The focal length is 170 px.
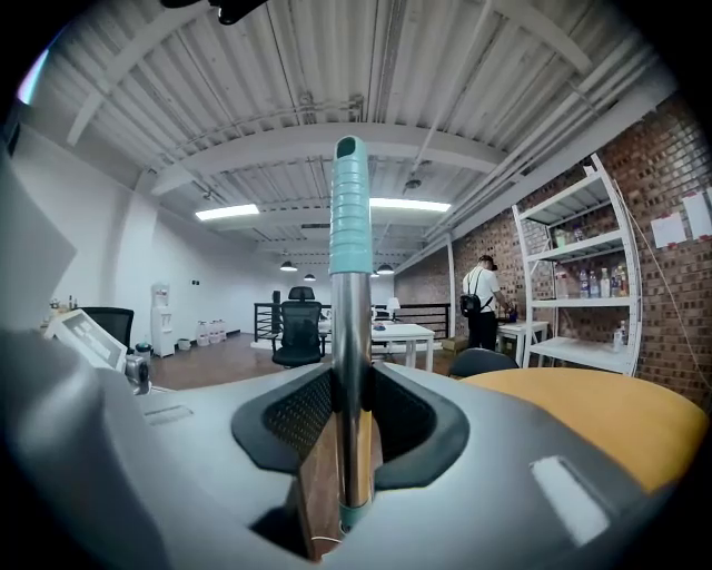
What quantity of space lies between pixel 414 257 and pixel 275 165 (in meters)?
4.573

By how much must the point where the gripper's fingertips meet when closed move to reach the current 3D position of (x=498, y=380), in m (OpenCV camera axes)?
(0.613, 0.361, 0.416)

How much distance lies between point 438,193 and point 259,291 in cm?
592.2

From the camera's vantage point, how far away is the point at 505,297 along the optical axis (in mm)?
2077

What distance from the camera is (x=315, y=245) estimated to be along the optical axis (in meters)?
5.115

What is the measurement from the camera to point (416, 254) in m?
5.108

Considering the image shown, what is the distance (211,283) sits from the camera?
3.431 metres

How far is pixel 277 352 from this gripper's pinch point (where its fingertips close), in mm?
1934

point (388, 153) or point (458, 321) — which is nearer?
point (388, 153)

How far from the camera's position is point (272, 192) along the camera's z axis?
2.706 m

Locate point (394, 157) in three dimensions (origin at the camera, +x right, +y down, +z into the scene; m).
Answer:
(0.537, -1.744, 1.998)

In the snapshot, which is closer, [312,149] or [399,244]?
[312,149]

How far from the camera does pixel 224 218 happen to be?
129.00 inches

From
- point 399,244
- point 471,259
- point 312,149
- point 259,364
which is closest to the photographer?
point 312,149

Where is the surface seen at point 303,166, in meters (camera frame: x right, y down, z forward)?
(-0.788, -1.735, 2.159)

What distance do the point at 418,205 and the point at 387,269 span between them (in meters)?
2.686

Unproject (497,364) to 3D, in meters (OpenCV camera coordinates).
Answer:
(0.756, 0.438, 0.683)

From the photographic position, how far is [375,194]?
2920mm

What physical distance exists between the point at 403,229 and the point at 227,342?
5259 mm

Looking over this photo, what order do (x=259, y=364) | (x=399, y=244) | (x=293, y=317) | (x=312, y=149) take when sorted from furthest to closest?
1. (x=399, y=244)
2. (x=259, y=364)
3. (x=293, y=317)
4. (x=312, y=149)

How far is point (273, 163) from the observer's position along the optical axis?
6.569 ft

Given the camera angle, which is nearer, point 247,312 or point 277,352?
point 277,352

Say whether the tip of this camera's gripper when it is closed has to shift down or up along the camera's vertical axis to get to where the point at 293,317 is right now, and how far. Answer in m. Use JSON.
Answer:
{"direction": "down", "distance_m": 0.399}

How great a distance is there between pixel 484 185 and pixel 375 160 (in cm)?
157.5

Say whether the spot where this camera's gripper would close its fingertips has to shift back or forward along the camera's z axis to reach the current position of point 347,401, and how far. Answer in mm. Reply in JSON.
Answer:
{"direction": "back", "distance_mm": 29}

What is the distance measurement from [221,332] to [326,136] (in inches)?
182.53

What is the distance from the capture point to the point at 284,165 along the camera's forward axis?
2.087 m
